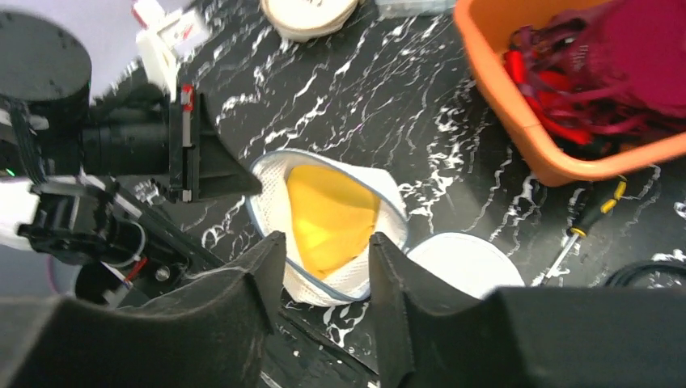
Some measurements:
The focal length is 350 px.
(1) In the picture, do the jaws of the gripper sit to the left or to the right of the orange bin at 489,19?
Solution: Left.
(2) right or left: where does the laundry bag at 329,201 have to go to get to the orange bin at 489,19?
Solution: Right.
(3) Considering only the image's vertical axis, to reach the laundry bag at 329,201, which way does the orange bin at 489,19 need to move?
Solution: Down.
